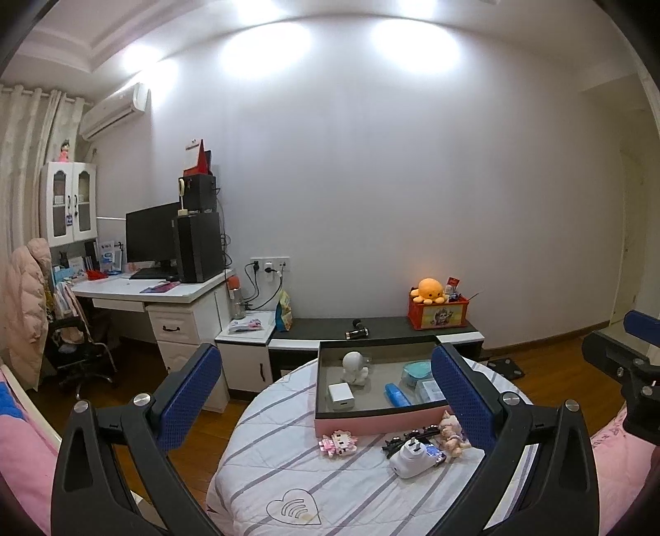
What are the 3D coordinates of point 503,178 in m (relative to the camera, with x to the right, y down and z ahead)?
(1.194, -0.616, 1.294)

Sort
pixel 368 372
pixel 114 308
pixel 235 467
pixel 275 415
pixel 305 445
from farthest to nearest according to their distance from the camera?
pixel 114 308 > pixel 368 372 > pixel 275 415 > pixel 305 445 > pixel 235 467

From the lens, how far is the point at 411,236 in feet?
4.696

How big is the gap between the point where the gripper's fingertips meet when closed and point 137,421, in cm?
9.8

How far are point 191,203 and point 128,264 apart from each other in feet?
3.190

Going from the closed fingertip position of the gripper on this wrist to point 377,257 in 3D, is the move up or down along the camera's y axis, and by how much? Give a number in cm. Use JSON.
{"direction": "up", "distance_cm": 11.5}

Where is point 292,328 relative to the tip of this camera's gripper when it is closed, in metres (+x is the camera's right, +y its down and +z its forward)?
(-0.181, 0.295, 1.312)

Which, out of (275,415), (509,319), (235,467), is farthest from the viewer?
(509,319)

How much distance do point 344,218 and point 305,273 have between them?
39.9 centimetres

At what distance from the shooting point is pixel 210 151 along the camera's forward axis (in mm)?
1287

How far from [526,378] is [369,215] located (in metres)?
1.557

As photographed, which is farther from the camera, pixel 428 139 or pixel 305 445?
pixel 428 139

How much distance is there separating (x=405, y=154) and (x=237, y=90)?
45.75 inches

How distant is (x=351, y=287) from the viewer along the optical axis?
1.523 meters

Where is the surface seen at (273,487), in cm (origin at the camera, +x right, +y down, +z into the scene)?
(-6.8, 29.1, 24.5)

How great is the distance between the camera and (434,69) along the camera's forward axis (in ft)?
3.800

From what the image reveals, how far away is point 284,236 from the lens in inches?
58.36

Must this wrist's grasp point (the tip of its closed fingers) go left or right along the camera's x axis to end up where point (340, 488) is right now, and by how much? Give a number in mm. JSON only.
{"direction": "right", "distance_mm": 23}

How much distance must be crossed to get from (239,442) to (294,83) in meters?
1.719

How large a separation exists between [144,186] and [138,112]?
2.201ft

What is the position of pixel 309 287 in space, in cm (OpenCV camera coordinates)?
(-8.7, 9.5, 154.0)

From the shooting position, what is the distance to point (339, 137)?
52.34 inches

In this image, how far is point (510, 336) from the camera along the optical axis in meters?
1.527

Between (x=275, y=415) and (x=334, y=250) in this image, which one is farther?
(x=334, y=250)

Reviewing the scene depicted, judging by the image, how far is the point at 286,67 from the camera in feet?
4.038

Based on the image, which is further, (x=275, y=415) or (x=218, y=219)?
(x=218, y=219)

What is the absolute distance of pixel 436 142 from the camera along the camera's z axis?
1.289m
